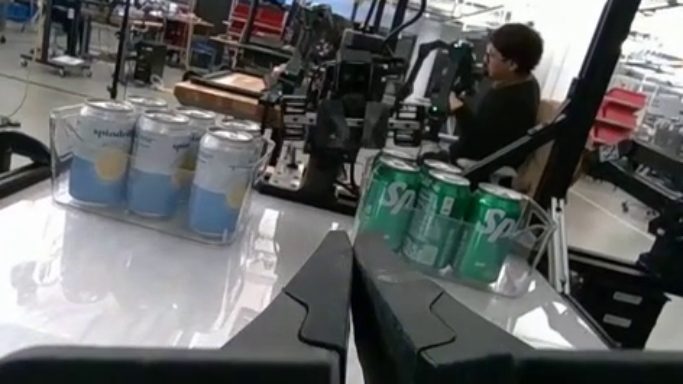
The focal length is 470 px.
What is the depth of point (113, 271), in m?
0.452
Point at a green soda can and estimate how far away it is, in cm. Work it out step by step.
Position in the image: (385, 213)
Edges: (365, 194), (413, 210)
Apparent size = sqrt((413 - 365)^2 + (210 - 194)^2) = 51 px
Real size: about 6.5 cm
Distance = focal length * real size / apparent size = 470 * 6.5 / 51 = 59.9 cm
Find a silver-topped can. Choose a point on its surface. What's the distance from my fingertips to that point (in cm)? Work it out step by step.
Where the fingertips would meet: at (353, 256), depth: about 11.0 cm
Silver-topped can: at (106, 120), depth: about 54.5 cm
Forward = object depth - fingertip depth = 54.5 - 11.0 = 43.5 cm
Right of the fingertips: about -24.8 cm
Down from the fingertips: about -8.1 cm
Straight-line distance = sqrt(forward^2 + right^2 + down^2) = sqrt(43.5^2 + (-24.8)^2 + (-8.1)^2) = 50.7 cm
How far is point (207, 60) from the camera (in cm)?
480.8
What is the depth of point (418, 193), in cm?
61.0
